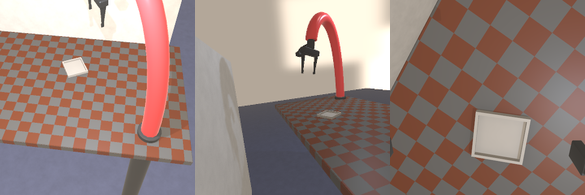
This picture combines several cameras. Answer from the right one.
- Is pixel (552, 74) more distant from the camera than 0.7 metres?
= no
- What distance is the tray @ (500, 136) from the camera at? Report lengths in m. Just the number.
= 0.37
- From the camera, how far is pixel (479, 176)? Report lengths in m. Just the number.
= 0.40
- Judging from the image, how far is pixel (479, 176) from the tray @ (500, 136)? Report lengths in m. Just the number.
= 0.10
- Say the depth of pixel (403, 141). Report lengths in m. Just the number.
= 0.40
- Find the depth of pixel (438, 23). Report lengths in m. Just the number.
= 0.33
